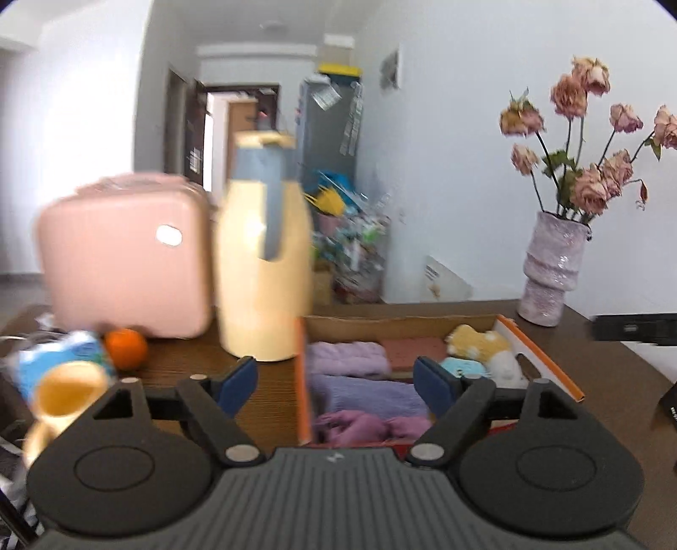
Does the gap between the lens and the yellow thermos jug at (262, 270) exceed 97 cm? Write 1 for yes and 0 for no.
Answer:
0
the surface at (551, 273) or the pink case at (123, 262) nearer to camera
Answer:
the pink case at (123, 262)
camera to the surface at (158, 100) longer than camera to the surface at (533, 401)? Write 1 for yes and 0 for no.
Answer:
1
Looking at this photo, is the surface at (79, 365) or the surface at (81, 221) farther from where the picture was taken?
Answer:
the surface at (81, 221)
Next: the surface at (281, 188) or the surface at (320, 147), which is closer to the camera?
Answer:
the surface at (281, 188)
